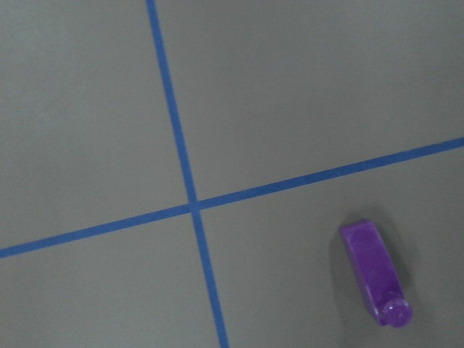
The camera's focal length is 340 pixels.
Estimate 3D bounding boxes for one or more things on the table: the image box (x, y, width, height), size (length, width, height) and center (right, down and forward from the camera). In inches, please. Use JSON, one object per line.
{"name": "purple rectangular block", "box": [339, 220, 74, 107], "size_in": [3.8, 1.4, 2.0], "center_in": [5.4, 3.7, 13.1]}

